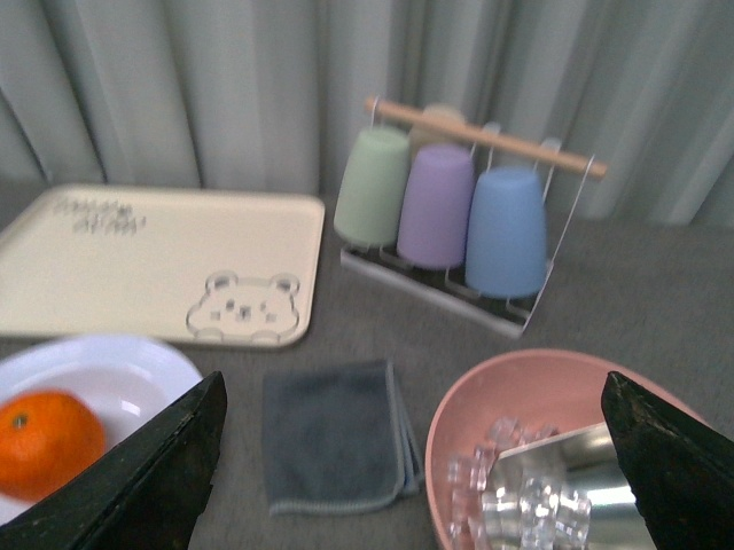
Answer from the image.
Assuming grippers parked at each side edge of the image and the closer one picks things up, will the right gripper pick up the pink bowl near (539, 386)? yes
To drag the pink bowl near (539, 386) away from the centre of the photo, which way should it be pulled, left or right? right
